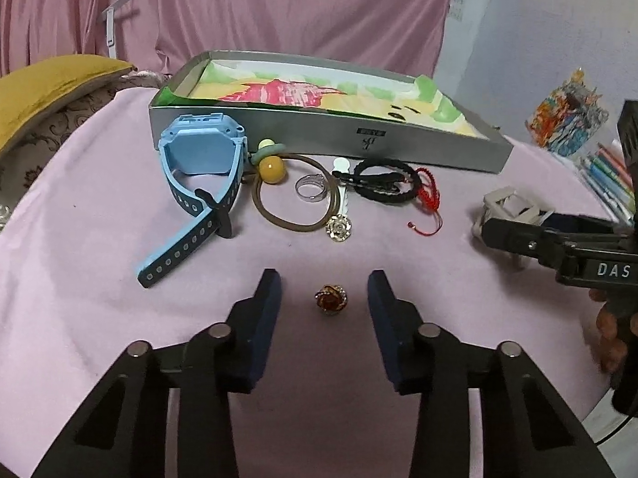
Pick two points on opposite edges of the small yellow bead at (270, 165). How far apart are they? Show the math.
True size ≈ 1.8 cm
Edges: (268, 156), (275, 183)
Size in pixels = √((275 - 268)² + (183 - 156)²) = 28 px
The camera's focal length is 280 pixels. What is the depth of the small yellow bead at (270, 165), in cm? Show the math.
Distance from the camera = focal length · true size / size in pixels = 280 · 1.8 / 28 = 18.0 cm
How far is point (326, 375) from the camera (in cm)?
9.8
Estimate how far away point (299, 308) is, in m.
0.120
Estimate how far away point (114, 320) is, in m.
0.091
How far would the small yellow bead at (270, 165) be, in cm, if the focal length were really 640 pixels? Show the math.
Distance from the camera = focal length · true size / size in pixels = 640 · 1.8 / 28 = 41.1 cm
